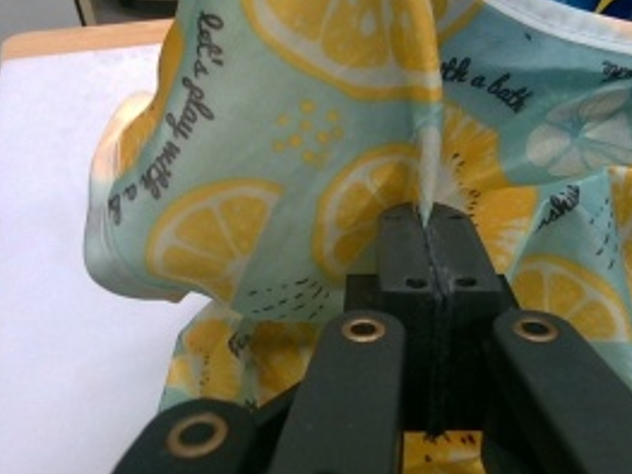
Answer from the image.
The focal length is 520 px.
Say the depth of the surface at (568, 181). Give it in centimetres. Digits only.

13.2

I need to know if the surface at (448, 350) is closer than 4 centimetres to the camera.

no

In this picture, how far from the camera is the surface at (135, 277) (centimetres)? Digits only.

14.3

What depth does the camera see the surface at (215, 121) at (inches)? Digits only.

3.9

